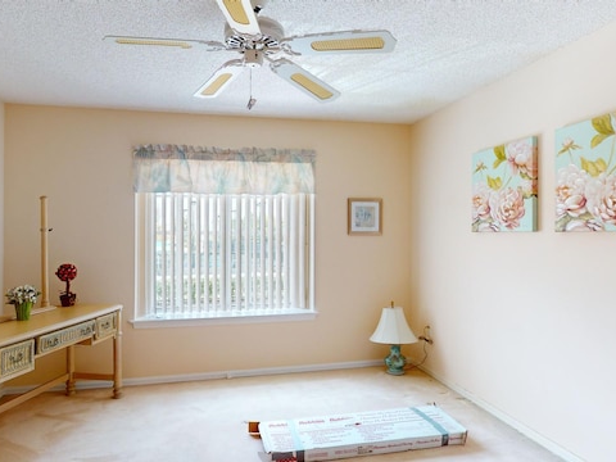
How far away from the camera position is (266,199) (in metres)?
4.10

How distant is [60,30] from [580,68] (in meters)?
2.77

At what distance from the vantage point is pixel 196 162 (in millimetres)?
3874

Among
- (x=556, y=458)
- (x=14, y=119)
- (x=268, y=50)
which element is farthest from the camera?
(x=14, y=119)

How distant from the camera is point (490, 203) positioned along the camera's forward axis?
319cm

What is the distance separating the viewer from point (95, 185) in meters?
3.69

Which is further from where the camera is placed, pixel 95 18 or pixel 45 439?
pixel 45 439

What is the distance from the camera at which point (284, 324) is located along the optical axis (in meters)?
4.10

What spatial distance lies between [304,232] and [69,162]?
82.5 inches

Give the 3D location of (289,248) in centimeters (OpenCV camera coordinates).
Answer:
(-18, 16, 417)

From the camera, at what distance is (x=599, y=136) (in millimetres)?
2325

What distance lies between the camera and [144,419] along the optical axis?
3.06 metres

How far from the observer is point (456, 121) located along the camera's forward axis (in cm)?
367

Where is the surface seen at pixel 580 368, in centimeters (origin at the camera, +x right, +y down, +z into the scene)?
(148, 75, 250)

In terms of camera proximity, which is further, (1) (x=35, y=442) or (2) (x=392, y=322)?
(2) (x=392, y=322)

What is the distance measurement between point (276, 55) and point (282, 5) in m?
0.54

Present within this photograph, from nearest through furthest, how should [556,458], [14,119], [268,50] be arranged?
[268,50], [556,458], [14,119]

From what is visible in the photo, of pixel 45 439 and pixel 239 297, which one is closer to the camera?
pixel 45 439

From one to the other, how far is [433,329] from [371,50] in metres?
2.81

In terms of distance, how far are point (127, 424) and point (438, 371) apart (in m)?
2.52

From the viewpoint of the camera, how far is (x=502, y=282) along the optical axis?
3.14m

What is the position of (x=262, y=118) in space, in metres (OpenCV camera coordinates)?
(-0.42, -1.02, 4.06)

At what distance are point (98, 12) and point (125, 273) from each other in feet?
7.33
